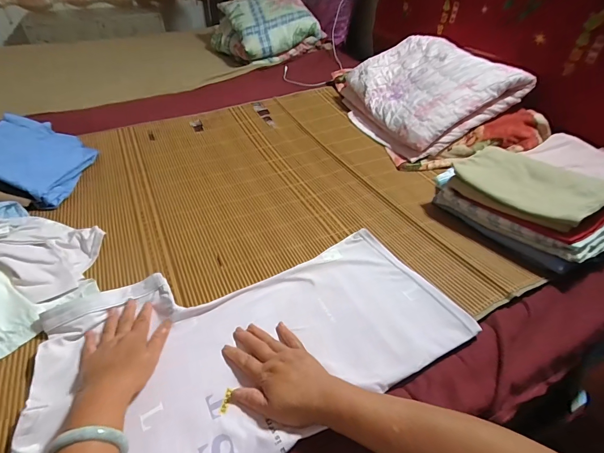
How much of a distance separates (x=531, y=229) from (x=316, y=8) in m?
1.574

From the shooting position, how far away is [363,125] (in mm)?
1105

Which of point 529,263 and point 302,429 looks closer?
point 302,429

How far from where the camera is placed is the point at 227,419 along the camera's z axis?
1.387 ft

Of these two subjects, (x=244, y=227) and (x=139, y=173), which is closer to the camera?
(x=244, y=227)

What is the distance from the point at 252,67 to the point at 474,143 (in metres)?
0.987

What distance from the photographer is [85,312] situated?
20.49 inches

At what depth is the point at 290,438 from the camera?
401 mm

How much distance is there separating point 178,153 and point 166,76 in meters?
0.690

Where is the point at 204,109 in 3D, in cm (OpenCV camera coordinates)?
(-33.4, -39.9, 114.4)

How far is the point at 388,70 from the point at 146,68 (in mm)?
1063

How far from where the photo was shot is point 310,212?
2.537ft

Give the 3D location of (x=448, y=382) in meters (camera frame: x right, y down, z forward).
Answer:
(0.208, 0.221, 0.473)

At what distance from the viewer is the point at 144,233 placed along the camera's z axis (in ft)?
2.274

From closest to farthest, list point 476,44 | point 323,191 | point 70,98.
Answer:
point 323,191
point 476,44
point 70,98

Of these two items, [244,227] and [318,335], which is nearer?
[318,335]

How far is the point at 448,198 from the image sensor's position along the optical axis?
2.402 ft

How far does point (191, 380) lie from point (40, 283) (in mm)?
315

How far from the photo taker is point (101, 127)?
101.0cm

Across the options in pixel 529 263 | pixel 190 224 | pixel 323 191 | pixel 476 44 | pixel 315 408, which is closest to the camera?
pixel 315 408

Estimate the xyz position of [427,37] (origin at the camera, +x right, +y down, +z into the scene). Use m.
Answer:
(0.423, -0.633, 1.123)

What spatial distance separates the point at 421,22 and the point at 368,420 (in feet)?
4.424

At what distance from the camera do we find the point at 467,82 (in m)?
0.940
